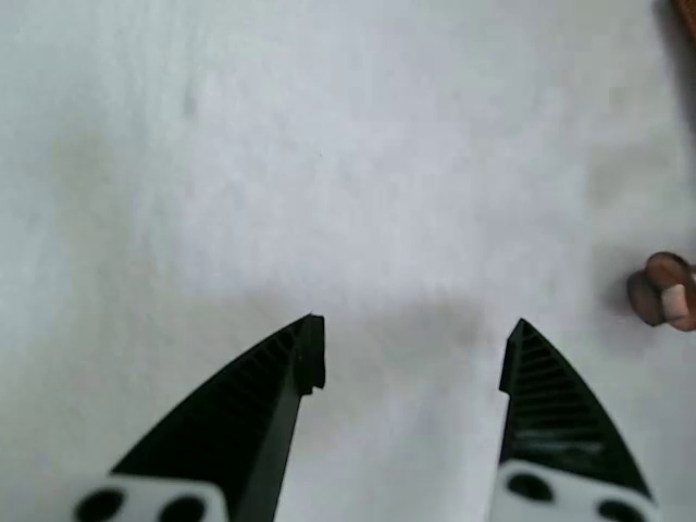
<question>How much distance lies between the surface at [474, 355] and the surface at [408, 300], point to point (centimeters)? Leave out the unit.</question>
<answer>2.3</answer>
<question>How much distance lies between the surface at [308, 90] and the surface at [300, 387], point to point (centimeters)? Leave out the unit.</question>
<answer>9.0</answer>
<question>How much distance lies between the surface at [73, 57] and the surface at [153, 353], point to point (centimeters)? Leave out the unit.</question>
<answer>10.5</answer>
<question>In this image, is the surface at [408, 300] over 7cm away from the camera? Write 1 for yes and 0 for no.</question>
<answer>1</answer>
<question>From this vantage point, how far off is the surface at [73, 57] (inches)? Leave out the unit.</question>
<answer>6.6</answer>
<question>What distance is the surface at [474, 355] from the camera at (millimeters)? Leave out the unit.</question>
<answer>136</answer>
